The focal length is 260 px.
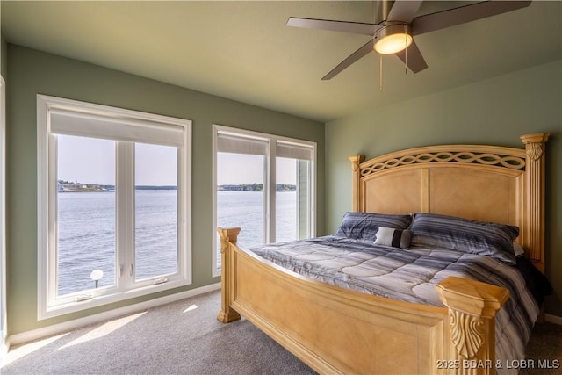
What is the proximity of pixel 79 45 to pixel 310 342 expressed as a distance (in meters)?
2.92

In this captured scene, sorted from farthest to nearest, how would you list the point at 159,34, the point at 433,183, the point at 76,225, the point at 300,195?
the point at 300,195
the point at 433,183
the point at 76,225
the point at 159,34

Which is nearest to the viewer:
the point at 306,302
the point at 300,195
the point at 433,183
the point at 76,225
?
the point at 306,302

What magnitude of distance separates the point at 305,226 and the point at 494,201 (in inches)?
102

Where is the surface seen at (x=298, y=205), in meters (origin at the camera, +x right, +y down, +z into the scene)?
(0.29, 0.32, 4.41)

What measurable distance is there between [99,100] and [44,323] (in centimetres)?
208

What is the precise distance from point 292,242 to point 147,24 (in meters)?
2.31

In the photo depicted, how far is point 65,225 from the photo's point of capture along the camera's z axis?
2.45m

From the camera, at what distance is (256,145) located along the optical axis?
3.79 meters

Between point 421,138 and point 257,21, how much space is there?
2.57 meters

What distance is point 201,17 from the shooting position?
183cm

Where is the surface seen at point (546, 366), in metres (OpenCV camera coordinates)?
(1.89, 1.27, 1.84)

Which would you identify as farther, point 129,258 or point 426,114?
point 426,114

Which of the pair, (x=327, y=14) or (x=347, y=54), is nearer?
(x=327, y=14)

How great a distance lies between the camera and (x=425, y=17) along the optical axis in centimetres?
141

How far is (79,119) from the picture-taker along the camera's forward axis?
2.46 meters

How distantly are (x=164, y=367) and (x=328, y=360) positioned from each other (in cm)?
120

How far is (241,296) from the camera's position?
2.37 metres

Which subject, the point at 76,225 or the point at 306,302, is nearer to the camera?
the point at 306,302

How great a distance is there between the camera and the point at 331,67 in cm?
256

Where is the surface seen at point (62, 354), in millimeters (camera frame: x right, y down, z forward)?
(-1693, 1294, 2004)

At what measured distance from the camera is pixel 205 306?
2842 millimetres

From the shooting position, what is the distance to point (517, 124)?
2.66 meters
